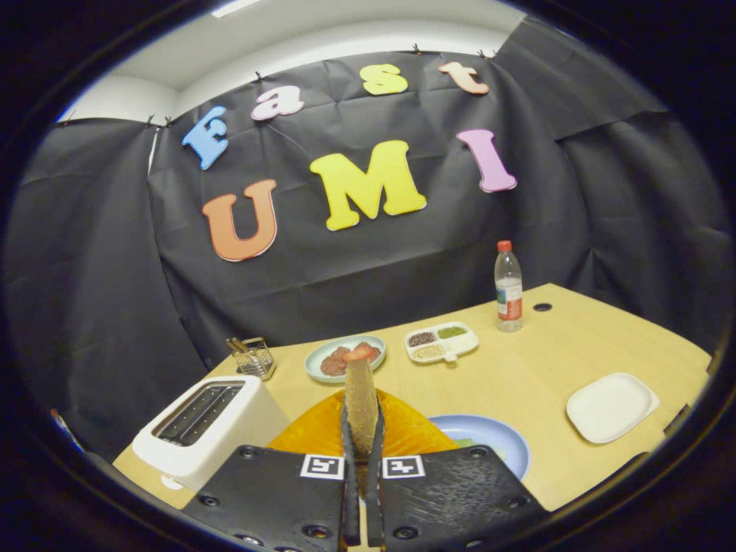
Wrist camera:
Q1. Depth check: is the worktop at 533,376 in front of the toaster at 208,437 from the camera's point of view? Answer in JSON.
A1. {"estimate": false}

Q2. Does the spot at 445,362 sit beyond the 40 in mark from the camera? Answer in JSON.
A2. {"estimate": false}

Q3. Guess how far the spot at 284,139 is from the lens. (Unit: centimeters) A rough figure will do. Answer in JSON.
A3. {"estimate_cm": 78}

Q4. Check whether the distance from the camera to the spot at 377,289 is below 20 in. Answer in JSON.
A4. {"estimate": false}

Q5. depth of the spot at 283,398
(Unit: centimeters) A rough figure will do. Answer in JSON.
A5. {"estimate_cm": 44}

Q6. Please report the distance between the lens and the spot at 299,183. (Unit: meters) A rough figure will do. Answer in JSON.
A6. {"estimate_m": 0.81}

